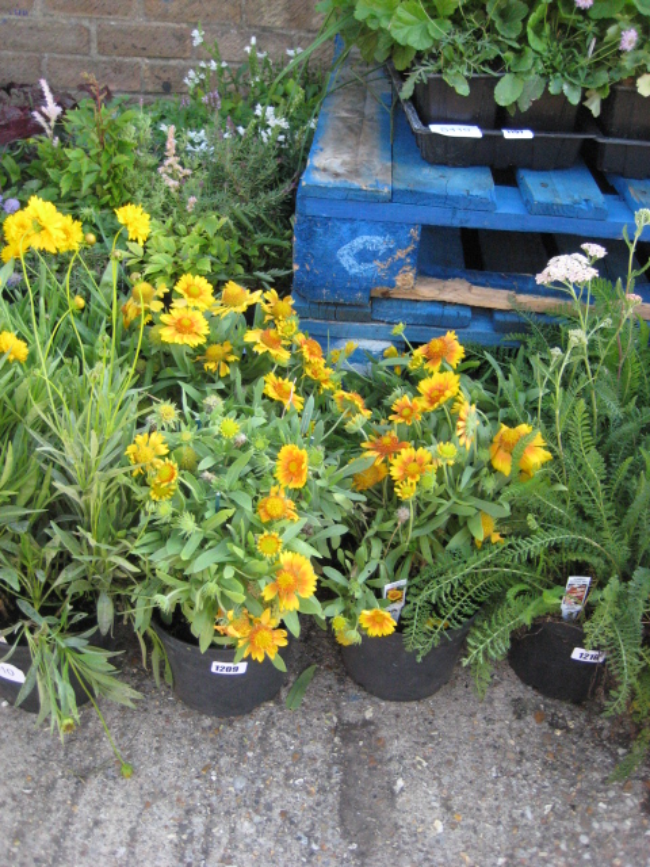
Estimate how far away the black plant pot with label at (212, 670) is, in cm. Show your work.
Edges: (156, 634), (285, 675)
True size ≈ 27.0 cm
Size in pixels = √((285 − 156)² + (675 − 634)²) = 135 px
Focal length ≈ 820 px
Depth = focal length × true size / size in pixels = 820 × 27.0 / 135 = 164.0 cm
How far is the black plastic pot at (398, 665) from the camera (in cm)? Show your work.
Edges: (340, 650), (467, 633)
True size ≈ 26.5 cm
Size in pixels = √((467 − 340)² + (650 − 633)²) = 128 px
Depth = focal length × true size / size in pixels = 820 × 26.5 / 128 = 169.8 cm
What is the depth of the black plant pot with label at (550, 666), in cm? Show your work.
Edges: (508, 659), (604, 659)
True size ≈ 19.9 cm
Size in pixels = 604 − 508 = 96 px
Depth = focal length × true size / size in pixels = 820 × 19.9 / 96 = 170.0 cm
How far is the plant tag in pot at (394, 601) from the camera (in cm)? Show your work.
Edges: (402, 579), (397, 623)
True size ≈ 8.5 cm
Size in pixels = √((402 − 397)² + (623 − 579)²) = 44 px
Depth = focal length × true size / size in pixels = 820 × 8.5 / 44 = 158.4 cm
